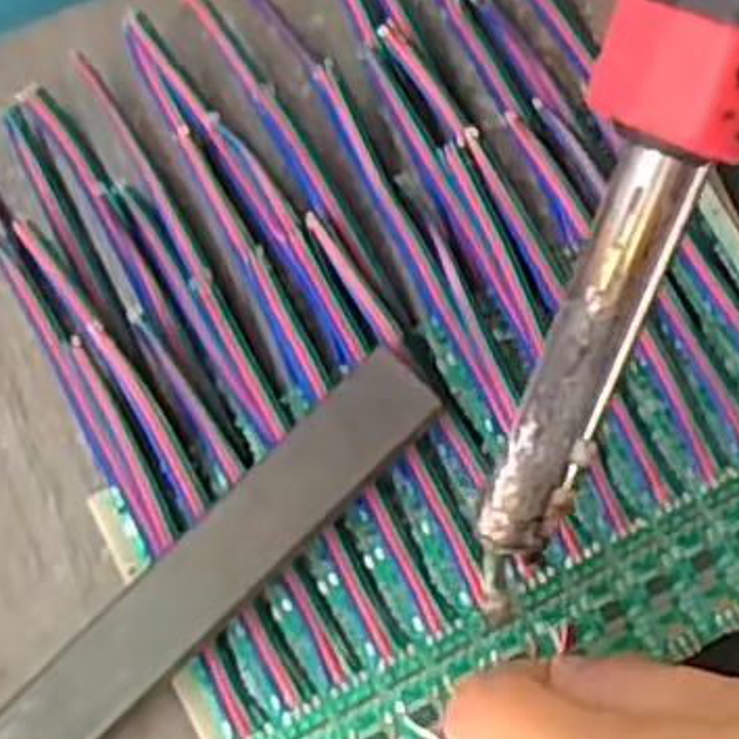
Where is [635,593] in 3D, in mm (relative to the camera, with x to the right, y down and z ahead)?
(61, 51, 290)

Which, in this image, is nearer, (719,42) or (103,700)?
(719,42)

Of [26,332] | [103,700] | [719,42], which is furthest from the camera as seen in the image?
[26,332]

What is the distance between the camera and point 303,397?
0.308 meters

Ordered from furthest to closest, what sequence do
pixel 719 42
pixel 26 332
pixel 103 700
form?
pixel 26 332
pixel 103 700
pixel 719 42

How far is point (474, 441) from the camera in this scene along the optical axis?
0.299m

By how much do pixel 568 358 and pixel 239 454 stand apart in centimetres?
9.1

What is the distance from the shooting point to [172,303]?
31.6 centimetres

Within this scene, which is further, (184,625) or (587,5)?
(587,5)

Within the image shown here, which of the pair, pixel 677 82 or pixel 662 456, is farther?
pixel 662 456

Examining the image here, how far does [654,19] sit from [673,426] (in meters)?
0.106

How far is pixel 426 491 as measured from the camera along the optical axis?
0.300 metres

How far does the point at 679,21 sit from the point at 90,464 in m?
0.171

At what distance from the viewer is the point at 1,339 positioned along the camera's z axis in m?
0.321

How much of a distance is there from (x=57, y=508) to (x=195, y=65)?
116 mm

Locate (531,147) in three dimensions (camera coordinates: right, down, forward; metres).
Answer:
(0.038, -0.052, 0.304)

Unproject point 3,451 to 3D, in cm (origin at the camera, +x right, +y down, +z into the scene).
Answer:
(-8.5, 1.9, 31.4)

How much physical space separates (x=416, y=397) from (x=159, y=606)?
0.233 feet

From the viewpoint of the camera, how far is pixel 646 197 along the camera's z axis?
0.237m

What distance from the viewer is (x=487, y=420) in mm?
304

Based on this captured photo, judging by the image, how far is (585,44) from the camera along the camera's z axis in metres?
0.320

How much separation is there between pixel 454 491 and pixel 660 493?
0.158 ft

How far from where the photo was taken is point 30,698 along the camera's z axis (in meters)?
0.282
